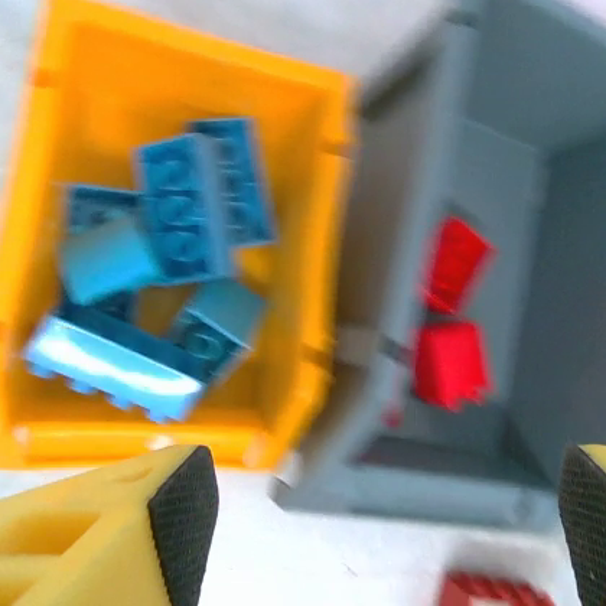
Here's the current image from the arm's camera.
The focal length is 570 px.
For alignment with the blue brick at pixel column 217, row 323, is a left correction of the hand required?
Yes
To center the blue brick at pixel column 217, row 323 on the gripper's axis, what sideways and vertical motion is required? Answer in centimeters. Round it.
Left: 7 centimeters; down: 6 centimeters
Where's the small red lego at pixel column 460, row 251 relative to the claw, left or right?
Right
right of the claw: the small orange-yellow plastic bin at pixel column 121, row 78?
No
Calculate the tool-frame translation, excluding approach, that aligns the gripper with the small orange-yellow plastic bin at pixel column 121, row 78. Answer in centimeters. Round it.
Left: 11 centimeters; up: 4 centimeters
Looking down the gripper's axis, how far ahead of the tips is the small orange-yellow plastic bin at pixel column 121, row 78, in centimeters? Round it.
18 centimeters
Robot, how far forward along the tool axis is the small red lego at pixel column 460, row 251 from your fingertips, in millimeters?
228 millimeters
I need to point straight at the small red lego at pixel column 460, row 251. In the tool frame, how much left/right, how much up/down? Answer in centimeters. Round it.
Right: 4 centimeters; down: 7 centimeters
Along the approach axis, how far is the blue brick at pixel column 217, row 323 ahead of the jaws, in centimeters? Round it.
15 centimeters
